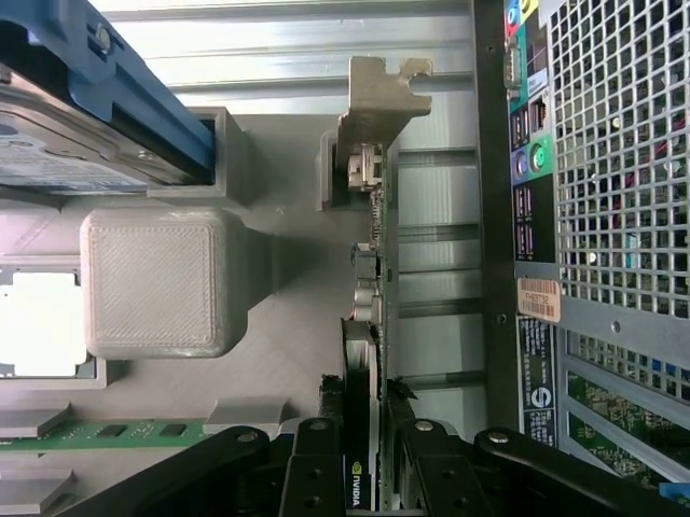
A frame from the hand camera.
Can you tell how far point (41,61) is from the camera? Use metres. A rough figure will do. Roughly 0.08 m.
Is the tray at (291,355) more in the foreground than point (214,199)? Nope.
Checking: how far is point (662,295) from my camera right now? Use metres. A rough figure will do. Roughly 0.12 m.
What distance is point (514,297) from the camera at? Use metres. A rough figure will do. Roughly 0.21 m.
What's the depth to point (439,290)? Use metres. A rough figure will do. Roughly 0.23 m.
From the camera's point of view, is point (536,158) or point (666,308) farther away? Point (536,158).
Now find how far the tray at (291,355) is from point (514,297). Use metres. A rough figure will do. Roughly 0.12 m.
